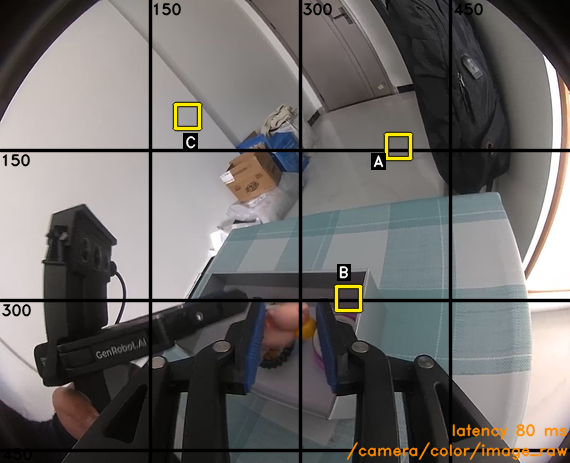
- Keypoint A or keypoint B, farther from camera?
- Keypoint A
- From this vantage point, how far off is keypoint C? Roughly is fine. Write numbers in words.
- Forty inches
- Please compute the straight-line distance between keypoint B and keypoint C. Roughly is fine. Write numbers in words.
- Fifty-two inches
